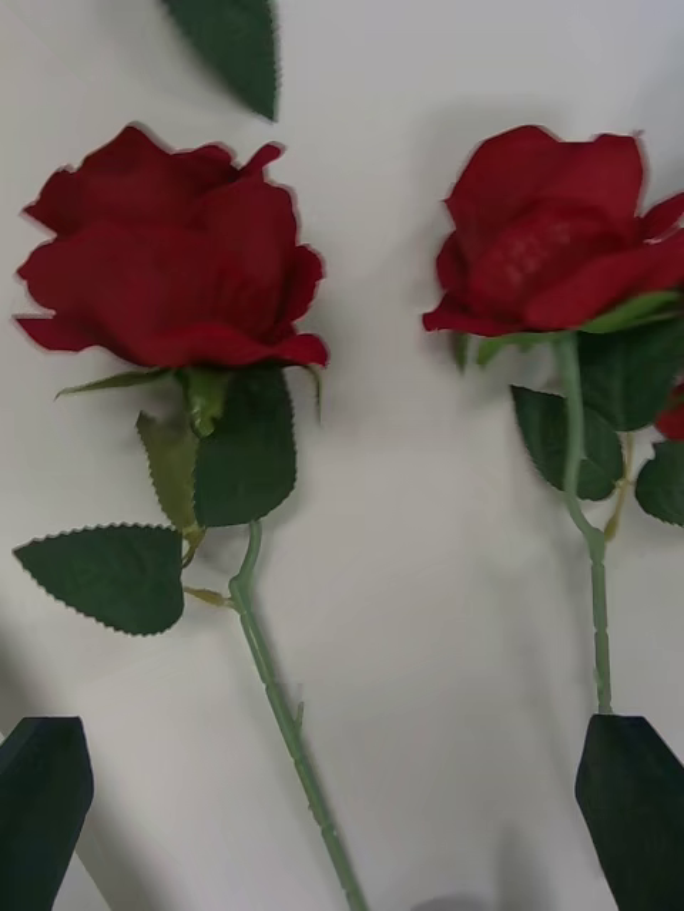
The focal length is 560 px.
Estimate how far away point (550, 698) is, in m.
0.246
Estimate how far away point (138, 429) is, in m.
0.204
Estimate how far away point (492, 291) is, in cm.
18.1
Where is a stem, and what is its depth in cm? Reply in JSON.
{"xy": [241, 590], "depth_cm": 21.1}
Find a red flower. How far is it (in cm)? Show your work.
Location: (533, 229)
Edges: (553, 135), (553, 329)
Size in the image = 329 - 135 = 194 px
Actual size ≈ 6.1 cm
Distance = focal length * actual size / size in the image = 560 * 6.1 / 194 = 17.6 cm
